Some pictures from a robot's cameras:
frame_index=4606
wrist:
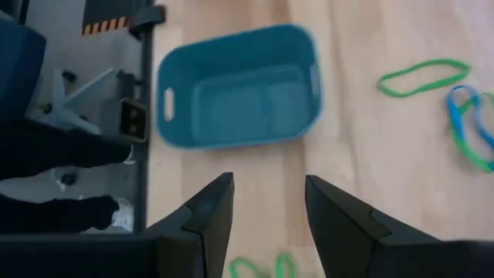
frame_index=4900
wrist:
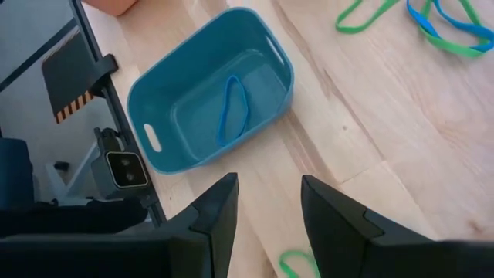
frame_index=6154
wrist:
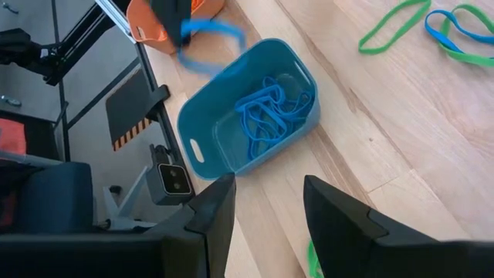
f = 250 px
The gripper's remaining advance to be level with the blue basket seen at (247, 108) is 200 mm.
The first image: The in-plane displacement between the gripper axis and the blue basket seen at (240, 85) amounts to 19 mm to the left and 14 mm up.
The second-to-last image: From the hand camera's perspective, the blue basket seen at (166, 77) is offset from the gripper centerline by 26 mm up.
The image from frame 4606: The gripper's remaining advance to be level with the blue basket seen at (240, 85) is 195 mm.
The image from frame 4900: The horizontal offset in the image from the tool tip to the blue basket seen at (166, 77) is 94 mm to the left.
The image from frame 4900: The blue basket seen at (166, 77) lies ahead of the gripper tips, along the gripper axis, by 167 mm.
